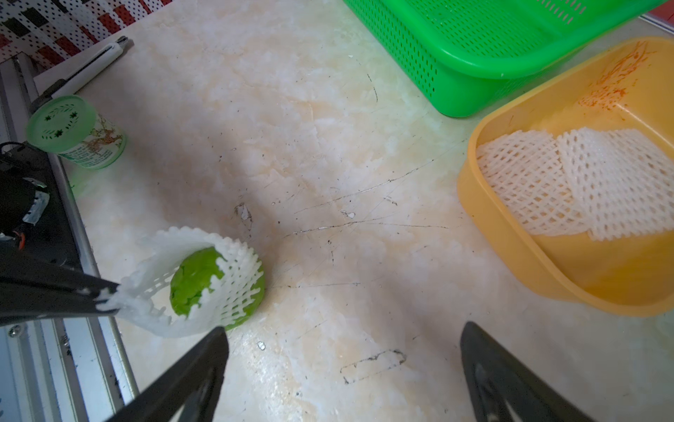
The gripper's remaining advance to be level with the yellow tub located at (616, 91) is 22.3 centimetres.
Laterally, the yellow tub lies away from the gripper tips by 30.1 centimetres right.
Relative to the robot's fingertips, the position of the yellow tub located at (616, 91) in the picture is higher.
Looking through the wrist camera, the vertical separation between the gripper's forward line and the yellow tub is 7.9 centimetres up.
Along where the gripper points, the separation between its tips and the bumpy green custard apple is 7.4 centimetres.
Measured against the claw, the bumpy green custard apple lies left.
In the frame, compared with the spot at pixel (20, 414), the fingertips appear higher.
